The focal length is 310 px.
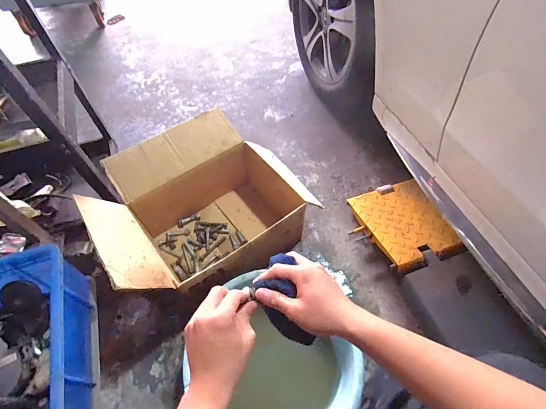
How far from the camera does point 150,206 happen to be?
3.213 ft

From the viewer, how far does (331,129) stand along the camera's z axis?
1.336 meters

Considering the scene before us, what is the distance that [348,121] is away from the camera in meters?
1.301

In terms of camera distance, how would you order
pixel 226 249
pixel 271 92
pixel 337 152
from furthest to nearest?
1. pixel 271 92
2. pixel 337 152
3. pixel 226 249

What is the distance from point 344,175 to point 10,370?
1.047 metres

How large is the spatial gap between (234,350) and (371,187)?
3.058 feet

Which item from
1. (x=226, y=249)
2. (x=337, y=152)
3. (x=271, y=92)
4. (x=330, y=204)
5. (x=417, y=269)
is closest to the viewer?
(x=417, y=269)

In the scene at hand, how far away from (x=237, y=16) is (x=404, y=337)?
208.7 cm

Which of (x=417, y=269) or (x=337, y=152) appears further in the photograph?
(x=337, y=152)

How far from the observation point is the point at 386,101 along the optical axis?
1012 mm

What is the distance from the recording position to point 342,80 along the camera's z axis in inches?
48.79

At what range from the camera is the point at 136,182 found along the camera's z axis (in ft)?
2.950

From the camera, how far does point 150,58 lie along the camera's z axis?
170.7 cm

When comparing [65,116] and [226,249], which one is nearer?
[65,116]

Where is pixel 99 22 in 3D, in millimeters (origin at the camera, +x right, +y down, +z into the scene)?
(-1003, -1053, 1802)

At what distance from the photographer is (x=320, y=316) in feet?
1.242

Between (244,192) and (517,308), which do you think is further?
(244,192)

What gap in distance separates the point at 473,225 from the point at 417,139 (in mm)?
289

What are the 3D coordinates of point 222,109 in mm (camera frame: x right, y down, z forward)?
(-228, -431, 1415)

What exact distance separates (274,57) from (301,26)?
0.885 ft

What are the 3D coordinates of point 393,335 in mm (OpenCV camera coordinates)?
(136, 148, 353)

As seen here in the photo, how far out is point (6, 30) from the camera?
1.475 m

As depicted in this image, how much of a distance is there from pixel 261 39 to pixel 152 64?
0.624 meters
